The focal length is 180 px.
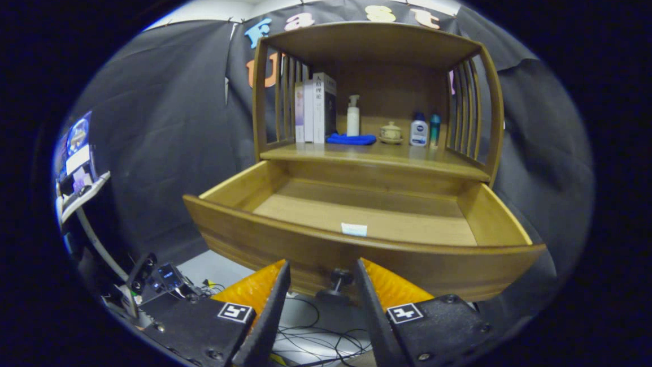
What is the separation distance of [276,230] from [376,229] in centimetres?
22.3

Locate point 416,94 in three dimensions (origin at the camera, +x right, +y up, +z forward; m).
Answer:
(0.339, 0.391, 0.542)

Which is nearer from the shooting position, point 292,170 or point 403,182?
point 403,182

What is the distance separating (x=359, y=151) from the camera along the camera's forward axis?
44.4 centimetres

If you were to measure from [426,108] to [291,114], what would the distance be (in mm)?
497

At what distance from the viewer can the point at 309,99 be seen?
1.720 ft

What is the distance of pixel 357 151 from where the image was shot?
0.444 meters

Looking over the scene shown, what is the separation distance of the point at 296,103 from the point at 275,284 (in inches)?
23.05

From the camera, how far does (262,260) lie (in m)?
0.203

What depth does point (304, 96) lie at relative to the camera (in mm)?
524

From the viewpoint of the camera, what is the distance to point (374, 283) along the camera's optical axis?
0.335 ft

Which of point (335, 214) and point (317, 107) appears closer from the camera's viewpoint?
point (335, 214)

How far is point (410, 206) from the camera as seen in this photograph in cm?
40.3

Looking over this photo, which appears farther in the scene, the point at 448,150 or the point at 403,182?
the point at 448,150

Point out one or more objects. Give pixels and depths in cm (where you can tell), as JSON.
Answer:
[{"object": "small dark round knob", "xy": [339, 277]}, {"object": "curved-front brown wooden drawer", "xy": [355, 249]}, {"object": "wooden countertop", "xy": [441, 161], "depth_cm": 36.3}]

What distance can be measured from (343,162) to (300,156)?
0.324ft

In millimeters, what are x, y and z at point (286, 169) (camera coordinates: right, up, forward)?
(-116, 48, 523)

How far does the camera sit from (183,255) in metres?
0.845
